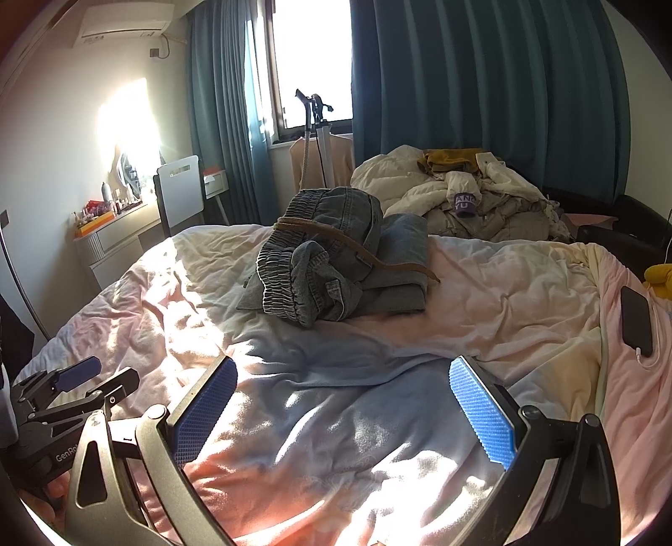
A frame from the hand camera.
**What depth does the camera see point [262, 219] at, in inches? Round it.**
69 in.

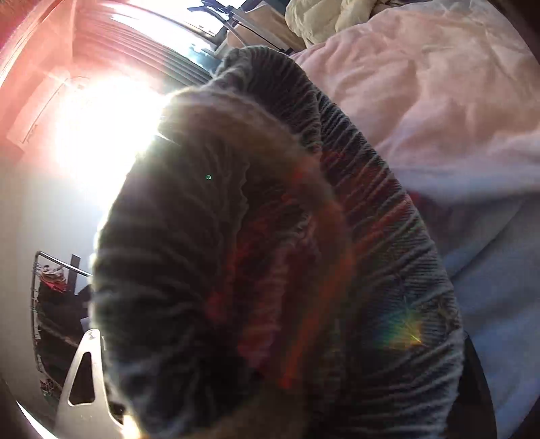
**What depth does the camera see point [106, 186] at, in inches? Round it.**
48 in.

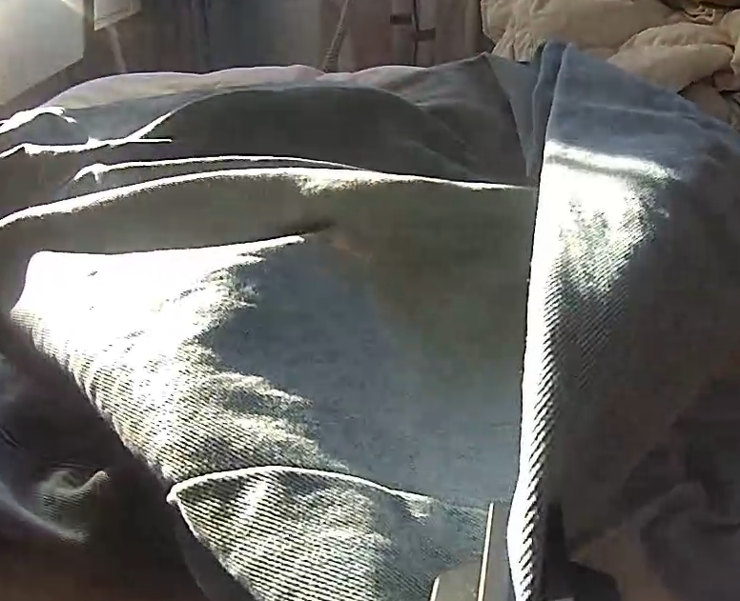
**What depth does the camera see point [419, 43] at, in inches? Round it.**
47 in.

